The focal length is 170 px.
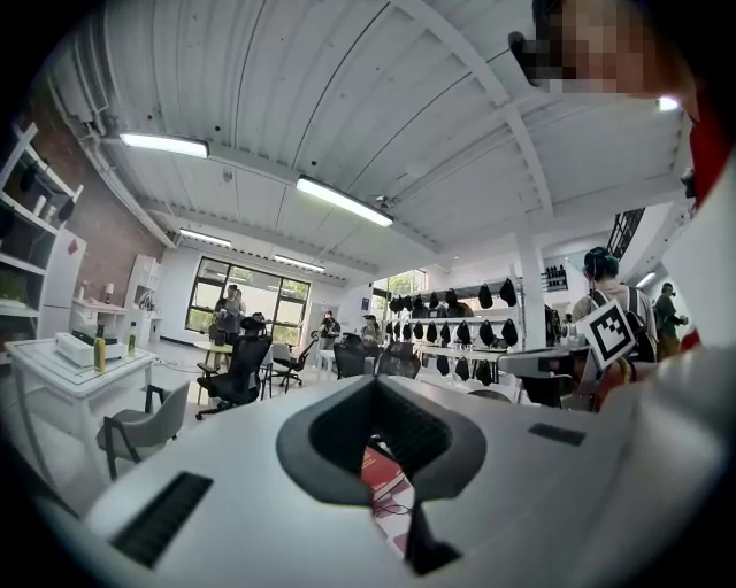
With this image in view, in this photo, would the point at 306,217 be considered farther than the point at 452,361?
Yes

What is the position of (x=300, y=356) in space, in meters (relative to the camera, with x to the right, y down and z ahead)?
(-1.339, 1.227, 3.003)

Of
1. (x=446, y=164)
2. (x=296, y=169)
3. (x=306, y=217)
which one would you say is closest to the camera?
(x=446, y=164)

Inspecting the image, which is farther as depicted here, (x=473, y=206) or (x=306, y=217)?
(x=306, y=217)

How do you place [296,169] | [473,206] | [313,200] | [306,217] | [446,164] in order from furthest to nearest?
[306,217] → [313,200] → [473,206] → [296,169] → [446,164]

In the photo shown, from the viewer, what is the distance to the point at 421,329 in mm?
2365

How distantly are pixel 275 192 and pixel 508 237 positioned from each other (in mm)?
3408

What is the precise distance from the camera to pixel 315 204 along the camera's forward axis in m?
2.338

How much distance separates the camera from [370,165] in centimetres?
163.8

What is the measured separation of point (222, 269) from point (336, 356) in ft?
13.638

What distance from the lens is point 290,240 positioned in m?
3.411

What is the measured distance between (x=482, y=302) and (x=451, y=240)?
155.5 cm

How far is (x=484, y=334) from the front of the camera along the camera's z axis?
159.7 cm

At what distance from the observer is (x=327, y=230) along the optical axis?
3013 millimetres

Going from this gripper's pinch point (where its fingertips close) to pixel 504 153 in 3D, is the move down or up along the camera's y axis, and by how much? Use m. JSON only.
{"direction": "up", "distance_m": 1.405}

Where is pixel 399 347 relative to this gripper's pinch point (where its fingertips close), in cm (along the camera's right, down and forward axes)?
(28.7, 54.6, 167.8)

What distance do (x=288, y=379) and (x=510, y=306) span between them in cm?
330.4

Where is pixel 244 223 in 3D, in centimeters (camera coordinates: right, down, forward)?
(-251.2, -134.7, 282.7)

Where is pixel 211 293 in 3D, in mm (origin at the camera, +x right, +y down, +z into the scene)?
(-4122, 49, 3491)

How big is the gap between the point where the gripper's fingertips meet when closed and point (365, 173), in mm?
2162

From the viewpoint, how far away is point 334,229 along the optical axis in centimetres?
294.8

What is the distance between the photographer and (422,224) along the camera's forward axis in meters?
2.571

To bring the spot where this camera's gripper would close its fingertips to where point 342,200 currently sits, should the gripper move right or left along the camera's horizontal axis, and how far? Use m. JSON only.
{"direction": "left", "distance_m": 0.327}

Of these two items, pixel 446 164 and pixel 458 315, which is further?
pixel 458 315

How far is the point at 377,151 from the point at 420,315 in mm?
2207

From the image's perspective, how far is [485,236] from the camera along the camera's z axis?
90.21 inches

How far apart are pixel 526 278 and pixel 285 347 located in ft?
12.156
